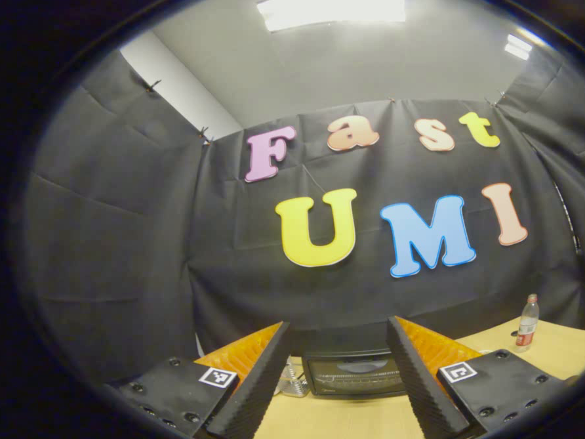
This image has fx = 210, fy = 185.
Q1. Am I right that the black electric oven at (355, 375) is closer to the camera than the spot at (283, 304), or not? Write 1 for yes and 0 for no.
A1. 1

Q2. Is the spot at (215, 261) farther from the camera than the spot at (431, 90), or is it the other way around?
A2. The spot at (431, 90).

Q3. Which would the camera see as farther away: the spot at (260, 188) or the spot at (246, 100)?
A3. The spot at (246, 100).

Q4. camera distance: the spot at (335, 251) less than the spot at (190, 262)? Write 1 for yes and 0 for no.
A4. 1

